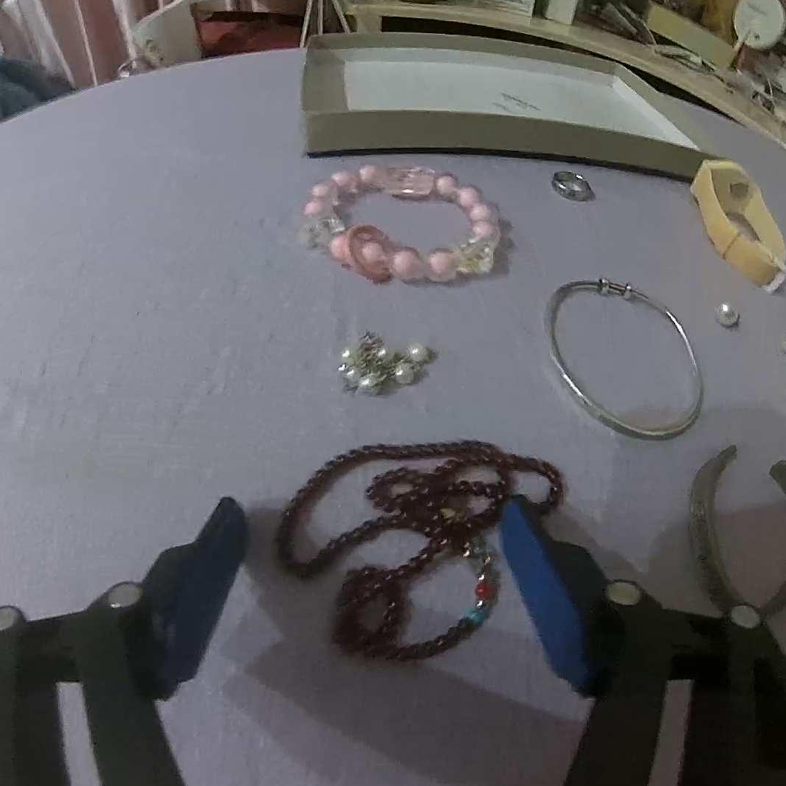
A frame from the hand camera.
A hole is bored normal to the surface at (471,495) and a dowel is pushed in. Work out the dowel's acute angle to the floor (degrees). 89
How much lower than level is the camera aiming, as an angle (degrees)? 59
